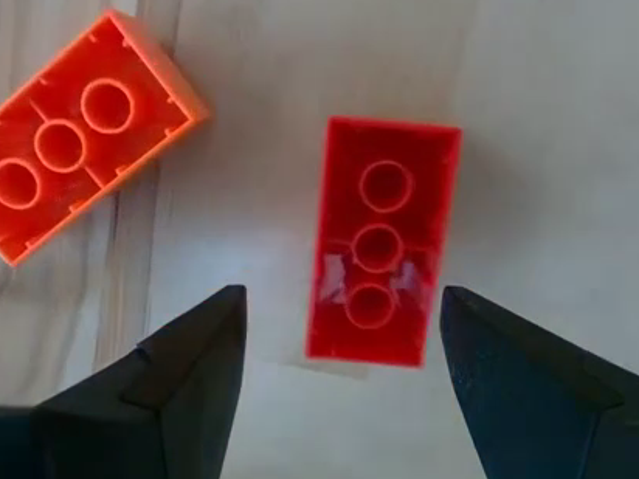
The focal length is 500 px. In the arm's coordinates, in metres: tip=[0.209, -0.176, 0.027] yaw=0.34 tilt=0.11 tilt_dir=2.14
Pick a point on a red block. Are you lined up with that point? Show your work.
Red block: pixel (379, 239)
Spot straight below the gripper: (348, 281)
Error right in the picture ≈ 0.007 m
Error up in the picture ≈ 0.010 m
Picture right, in the arm's axes = (cos(yaw), sin(yaw)) = (cos(0.34), sin(0.34)) = (0.943, 0.333)
Picture up, in the arm's axes = (-sin(yaw), cos(yaw)) = (-0.333, 0.943)
Move = error right * picture right + error up * picture up = 0.007 * (0.943, 0.333) + 0.010 * (-0.333, 0.943) = (0.003, 0.012) m
New position = tip + move = (0.209, -0.176) + (0.003, 0.012) = (0.212, -0.164) m
Length of the move = sqrt(0.003^2 + 0.012^2) = 0.012 m
Lined up (within 0.02 m)? 0.012 < 0.02, so yes
